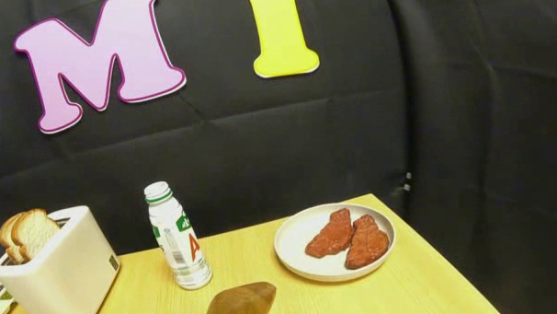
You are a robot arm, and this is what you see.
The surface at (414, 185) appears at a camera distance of eighty-four centimetres.
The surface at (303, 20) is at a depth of sixty-six centimetres.
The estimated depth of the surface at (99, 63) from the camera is fifty-four centimetres.
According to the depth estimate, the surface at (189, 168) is sixty-six centimetres from the camera.
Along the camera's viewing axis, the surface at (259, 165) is seventy-one centimetres out.
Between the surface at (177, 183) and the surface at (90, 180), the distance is twenty-one centimetres.
